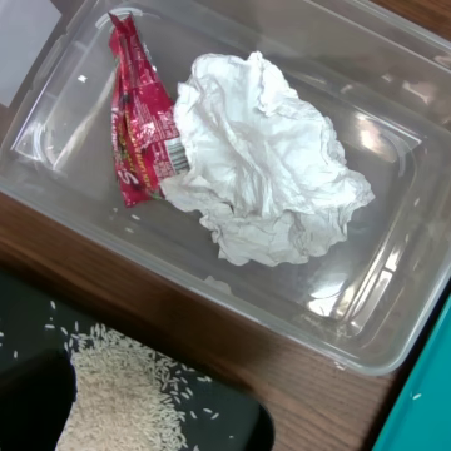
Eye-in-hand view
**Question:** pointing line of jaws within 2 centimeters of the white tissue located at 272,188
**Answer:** No

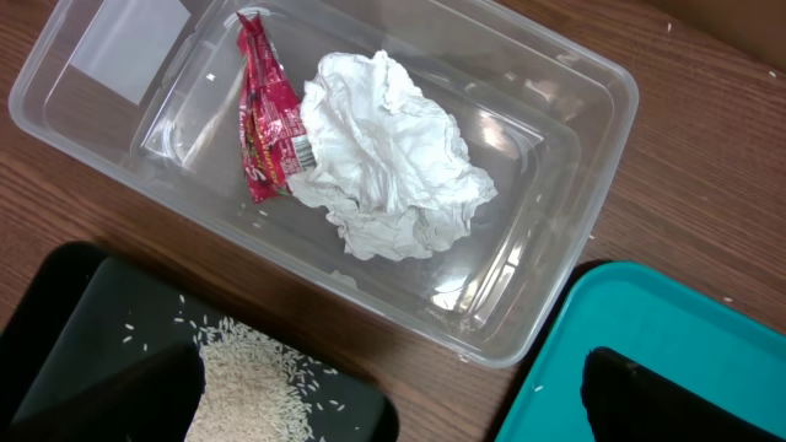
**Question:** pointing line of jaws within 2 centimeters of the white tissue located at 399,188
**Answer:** No

